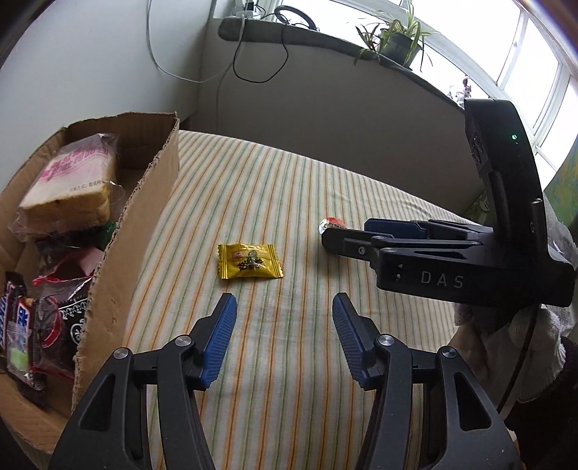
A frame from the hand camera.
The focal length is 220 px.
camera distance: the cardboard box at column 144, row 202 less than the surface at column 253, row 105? Yes.
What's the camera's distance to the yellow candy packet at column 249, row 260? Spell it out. Fifteen centimetres.
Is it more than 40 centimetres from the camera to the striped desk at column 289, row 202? No.
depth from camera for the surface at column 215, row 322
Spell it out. Nine centimetres.
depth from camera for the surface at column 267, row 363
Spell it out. Twelve centimetres.
